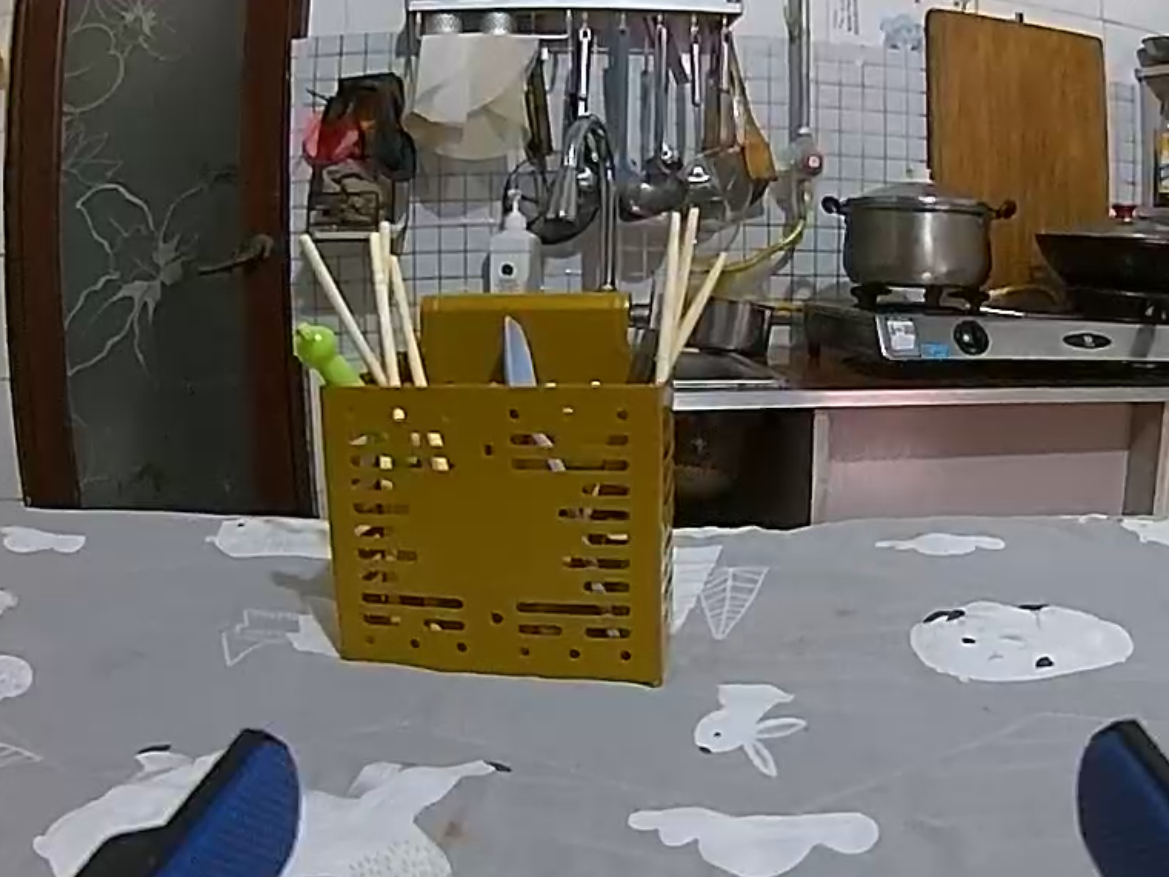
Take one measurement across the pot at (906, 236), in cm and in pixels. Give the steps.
Real size ≈ 16.6 cm
Opposite edges: (917, 288), (920, 182)
Size in the image = √((920 − 917)² + (288 − 182)²) = 106 px
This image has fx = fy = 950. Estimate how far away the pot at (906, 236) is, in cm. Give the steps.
Depth = focal length × real size / size in the image = 950 × 16.6 / 106 = 148.8 cm
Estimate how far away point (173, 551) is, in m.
0.537
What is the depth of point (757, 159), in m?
1.657
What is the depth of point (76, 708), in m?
0.341
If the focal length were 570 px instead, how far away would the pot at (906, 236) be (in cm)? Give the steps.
Depth = focal length × real size / size in the image = 570 × 16.6 / 106 = 89.3 cm
